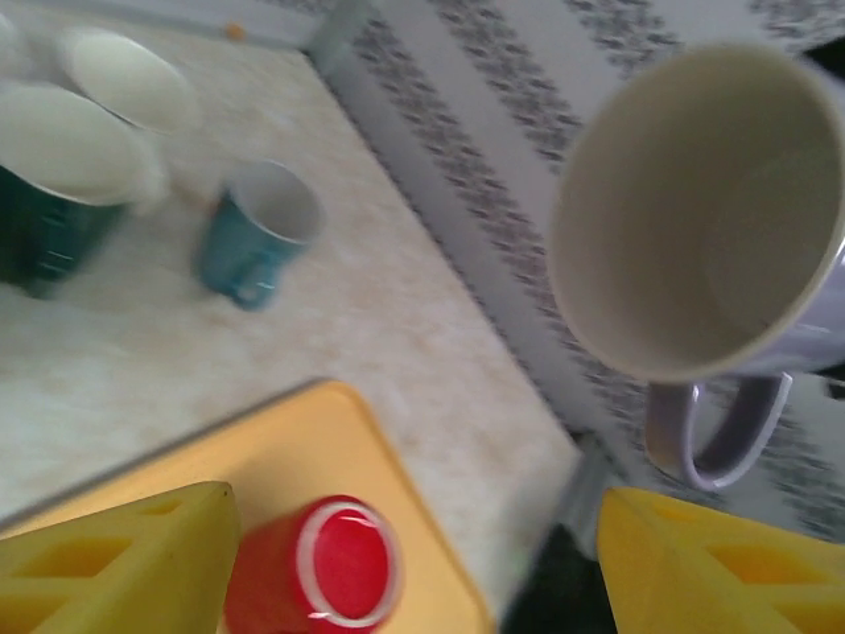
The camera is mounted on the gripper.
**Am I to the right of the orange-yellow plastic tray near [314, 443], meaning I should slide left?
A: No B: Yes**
B

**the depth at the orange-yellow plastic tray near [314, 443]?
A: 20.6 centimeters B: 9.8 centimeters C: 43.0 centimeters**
C

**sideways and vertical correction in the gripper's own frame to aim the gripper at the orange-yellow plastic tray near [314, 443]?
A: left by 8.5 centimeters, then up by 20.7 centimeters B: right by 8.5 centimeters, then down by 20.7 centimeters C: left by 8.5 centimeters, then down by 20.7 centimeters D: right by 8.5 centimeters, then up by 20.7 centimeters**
C

